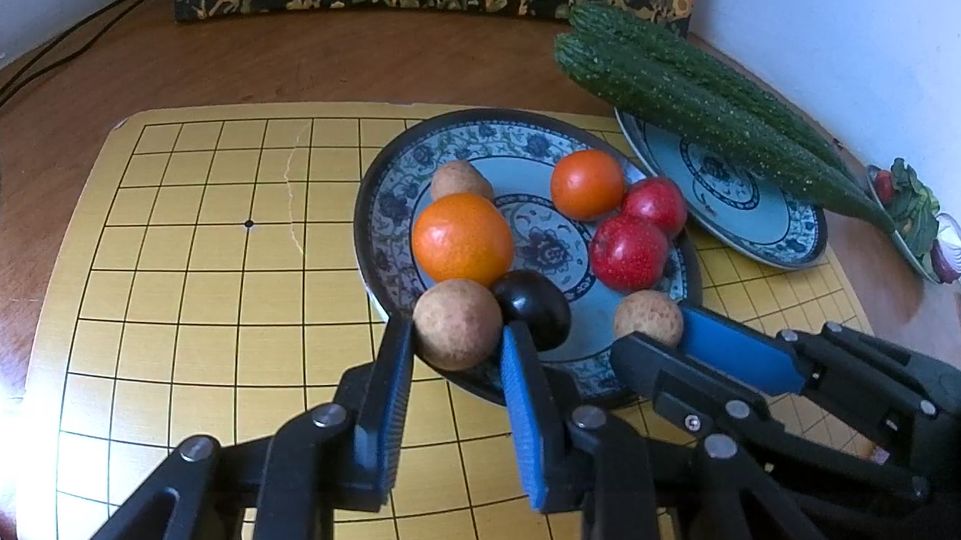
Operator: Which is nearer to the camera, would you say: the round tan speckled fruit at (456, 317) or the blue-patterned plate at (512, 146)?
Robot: round tan speckled fruit
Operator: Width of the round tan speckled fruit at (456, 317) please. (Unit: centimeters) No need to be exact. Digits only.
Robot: 2
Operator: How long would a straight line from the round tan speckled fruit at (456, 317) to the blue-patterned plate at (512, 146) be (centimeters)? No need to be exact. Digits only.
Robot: 12
